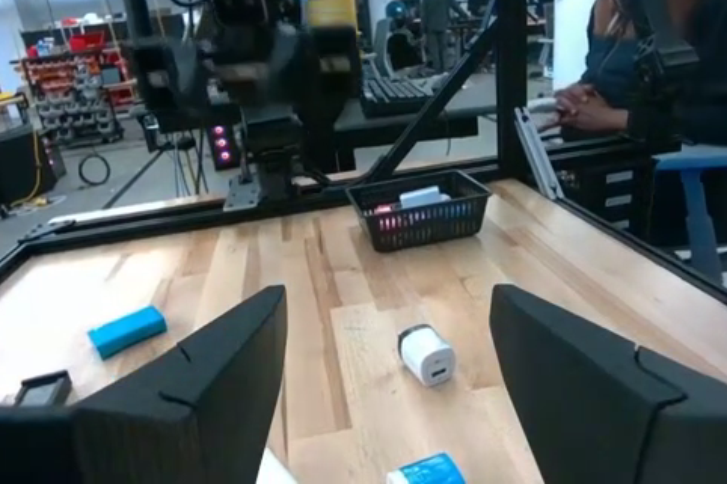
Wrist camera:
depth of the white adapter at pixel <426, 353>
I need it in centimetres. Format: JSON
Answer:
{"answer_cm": 34}
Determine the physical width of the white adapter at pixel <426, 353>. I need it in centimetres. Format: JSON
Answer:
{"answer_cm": 3}
